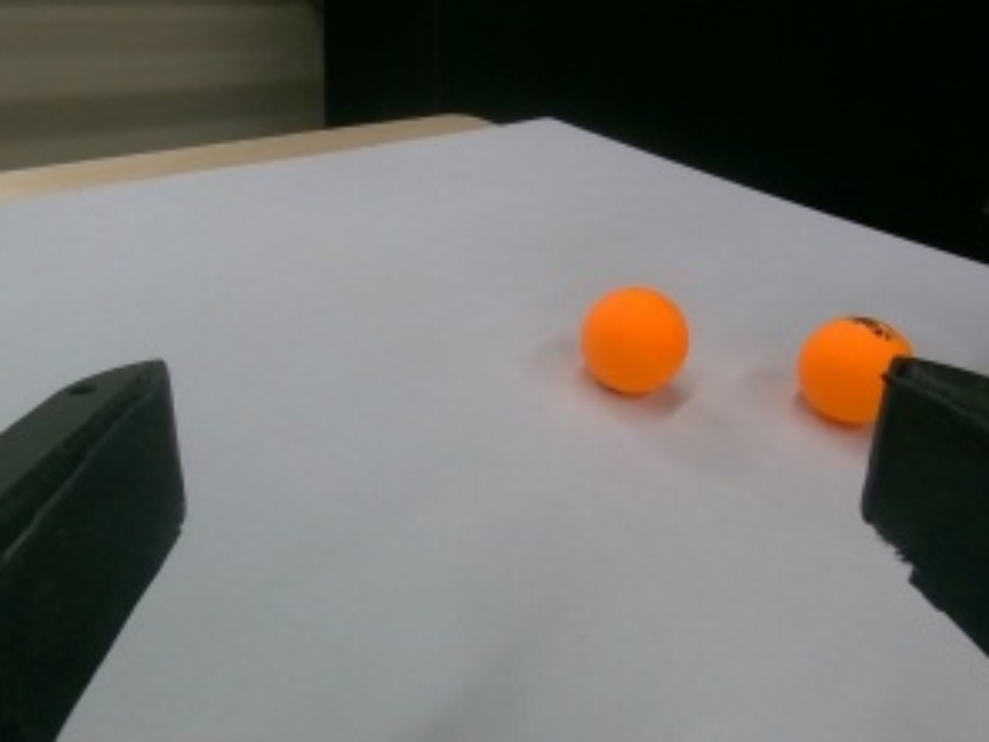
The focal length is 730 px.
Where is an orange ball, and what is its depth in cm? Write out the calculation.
Position in the image: (636, 329)
Opposite edges: (583, 340), (686, 340)
Apparent span = 686 - 583 = 103 px
Physical span ≈ 3.7 cm
Depth = focal length · physical span / apparent span = 730 · 3.7 / 103 = 26.2 cm
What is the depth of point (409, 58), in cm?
134.9
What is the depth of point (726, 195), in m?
0.509
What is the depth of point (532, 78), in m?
1.147
